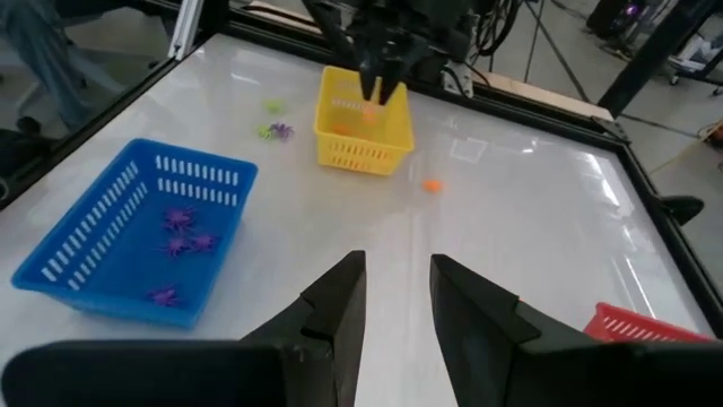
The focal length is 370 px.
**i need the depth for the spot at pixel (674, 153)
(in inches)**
About 104.3 in

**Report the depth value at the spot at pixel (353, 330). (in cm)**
About 7.8 cm

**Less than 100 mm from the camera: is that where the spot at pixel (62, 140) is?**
Nope

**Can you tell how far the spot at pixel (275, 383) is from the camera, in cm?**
About 3.6 cm

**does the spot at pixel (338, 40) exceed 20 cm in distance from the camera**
Yep

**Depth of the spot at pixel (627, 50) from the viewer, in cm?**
About 390.6 cm

